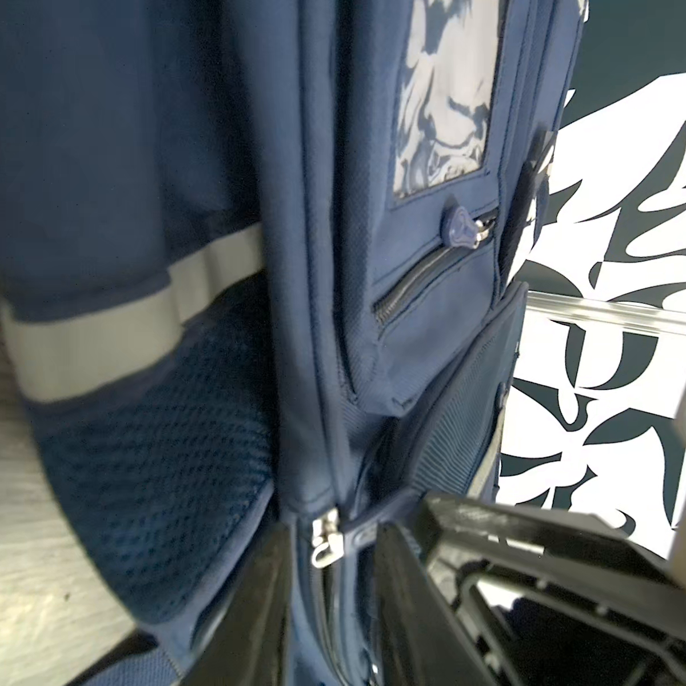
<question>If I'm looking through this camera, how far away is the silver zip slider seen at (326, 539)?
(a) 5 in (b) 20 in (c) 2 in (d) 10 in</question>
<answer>a</answer>
